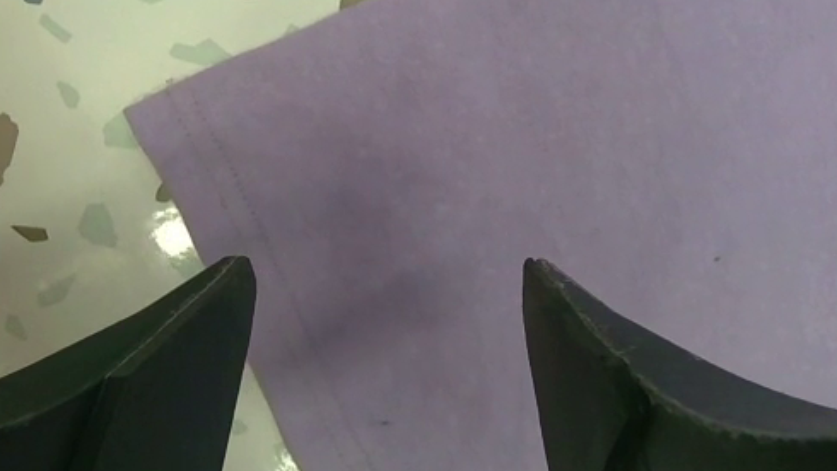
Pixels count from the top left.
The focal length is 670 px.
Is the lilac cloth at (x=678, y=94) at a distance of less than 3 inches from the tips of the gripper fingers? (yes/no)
no

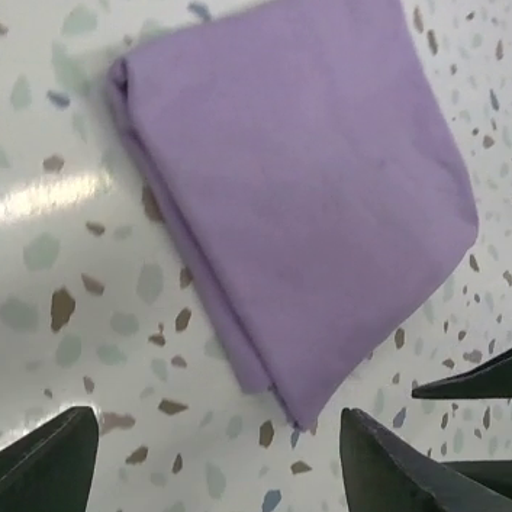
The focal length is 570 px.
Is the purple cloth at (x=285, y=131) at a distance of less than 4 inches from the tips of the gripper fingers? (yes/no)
no

